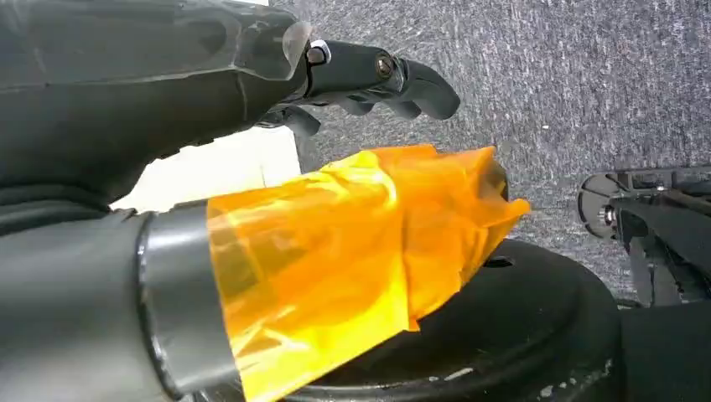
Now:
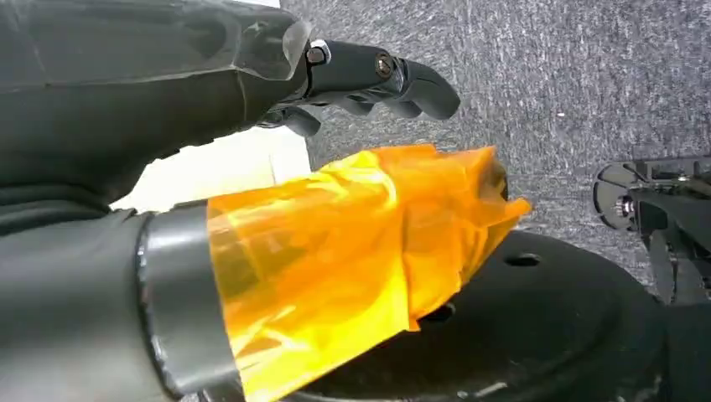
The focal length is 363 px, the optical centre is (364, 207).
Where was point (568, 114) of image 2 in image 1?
[552, 126]
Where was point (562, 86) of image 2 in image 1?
[545, 100]
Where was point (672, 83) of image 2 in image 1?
[649, 97]
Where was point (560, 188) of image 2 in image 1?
[546, 198]
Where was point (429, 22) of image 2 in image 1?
[418, 37]
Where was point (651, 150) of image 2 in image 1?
[632, 161]
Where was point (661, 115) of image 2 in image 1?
[639, 127]
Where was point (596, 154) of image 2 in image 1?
[580, 165]
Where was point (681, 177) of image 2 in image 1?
[659, 187]
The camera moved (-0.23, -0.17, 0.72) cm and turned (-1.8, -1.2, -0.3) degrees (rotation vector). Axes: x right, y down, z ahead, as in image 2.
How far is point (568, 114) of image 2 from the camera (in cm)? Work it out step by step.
Same point in image 1: (552, 126)
Lens distortion: small
Corrected for the turn = (552, 126) rotated by (1.8, 1.2, 0.3) degrees = (564, 114)
Shift in x = 564 - 568 = -4 px, too small to triangulate
Depth ≈ 53.2 cm
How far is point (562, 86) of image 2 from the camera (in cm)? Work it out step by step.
Same point in image 1: (545, 100)
Lens distortion: small
Corrected for the turn = (545, 100) rotated by (1.8, 1.2, 0.3) degrees = (557, 87)
Shift in x = 557 - 562 = -5 px, too small to triangulate
Depth ≈ 52.9 cm
